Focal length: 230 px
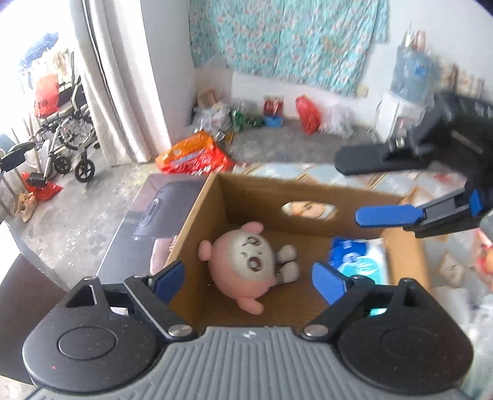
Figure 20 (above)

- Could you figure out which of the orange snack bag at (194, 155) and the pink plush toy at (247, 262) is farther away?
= orange snack bag
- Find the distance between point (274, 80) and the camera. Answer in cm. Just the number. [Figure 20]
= 143.9
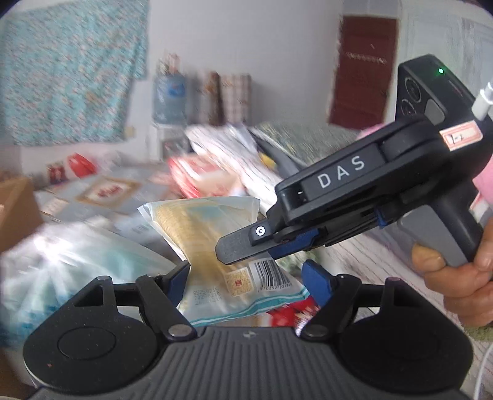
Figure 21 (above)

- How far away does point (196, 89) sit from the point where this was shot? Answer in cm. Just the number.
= 154.7
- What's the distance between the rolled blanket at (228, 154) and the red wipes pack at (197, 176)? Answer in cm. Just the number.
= 11.0
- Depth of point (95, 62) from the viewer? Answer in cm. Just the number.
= 108.9
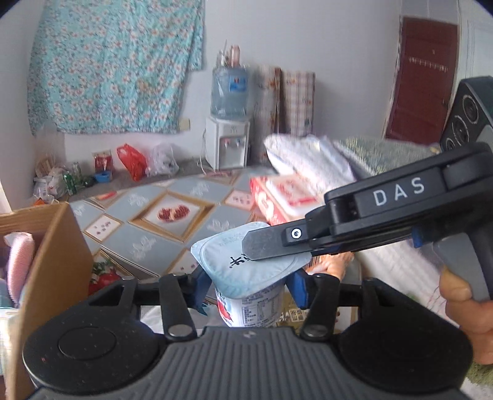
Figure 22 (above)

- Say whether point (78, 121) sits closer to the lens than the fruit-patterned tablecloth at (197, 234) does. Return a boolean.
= false
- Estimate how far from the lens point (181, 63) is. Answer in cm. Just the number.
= 129.3
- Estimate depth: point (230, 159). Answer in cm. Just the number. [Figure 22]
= 166.1
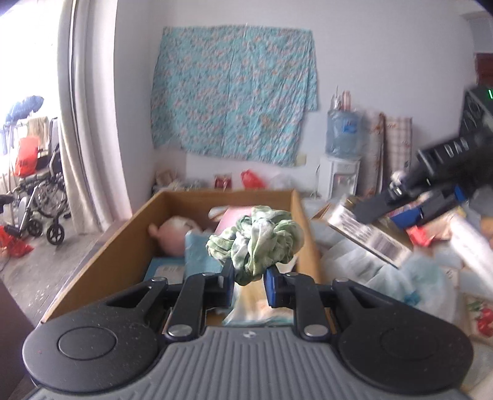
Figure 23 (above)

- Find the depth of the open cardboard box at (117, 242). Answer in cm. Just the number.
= 29.3
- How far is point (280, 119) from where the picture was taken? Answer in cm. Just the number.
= 167.3
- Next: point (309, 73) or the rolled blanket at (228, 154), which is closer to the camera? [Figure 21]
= rolled blanket at (228, 154)
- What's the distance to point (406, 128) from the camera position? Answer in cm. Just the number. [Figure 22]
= 197.4
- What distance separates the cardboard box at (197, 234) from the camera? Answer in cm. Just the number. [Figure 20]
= 27.6
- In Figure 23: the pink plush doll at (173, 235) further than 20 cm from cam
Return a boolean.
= true
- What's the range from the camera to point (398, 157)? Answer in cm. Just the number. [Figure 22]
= 58.8
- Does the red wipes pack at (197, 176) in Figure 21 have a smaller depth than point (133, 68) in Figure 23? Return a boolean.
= true
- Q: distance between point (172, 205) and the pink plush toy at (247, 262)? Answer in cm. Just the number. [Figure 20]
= 30.7
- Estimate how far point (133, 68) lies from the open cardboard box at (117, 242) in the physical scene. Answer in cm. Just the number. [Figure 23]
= 142.7
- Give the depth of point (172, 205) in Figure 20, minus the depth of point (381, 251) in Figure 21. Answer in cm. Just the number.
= 22.4
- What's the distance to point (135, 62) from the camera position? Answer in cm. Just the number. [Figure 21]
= 126.6
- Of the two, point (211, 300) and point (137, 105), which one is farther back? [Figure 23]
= point (137, 105)
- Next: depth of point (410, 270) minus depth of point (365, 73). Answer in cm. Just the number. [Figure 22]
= -147.6
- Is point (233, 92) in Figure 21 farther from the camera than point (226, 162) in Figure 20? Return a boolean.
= true
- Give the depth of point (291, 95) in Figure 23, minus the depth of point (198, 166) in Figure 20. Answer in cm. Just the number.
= 35.2
